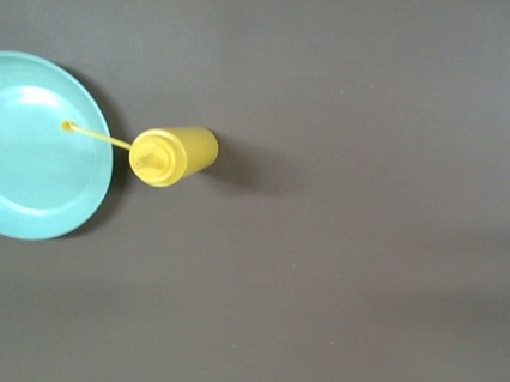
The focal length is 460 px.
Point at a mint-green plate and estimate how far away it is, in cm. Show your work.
Location: (28, 179)
Opposite edges: (25, 54), (25, 238)
Size in the image = 238 - 54 = 184 px
Physical size: about 19.8 cm
Depth = focal length * physical size / size in the image = 460 * 19.8 / 184 = 49.5 cm
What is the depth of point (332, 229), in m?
0.540
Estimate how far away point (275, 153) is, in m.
0.519
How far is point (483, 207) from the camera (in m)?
0.536
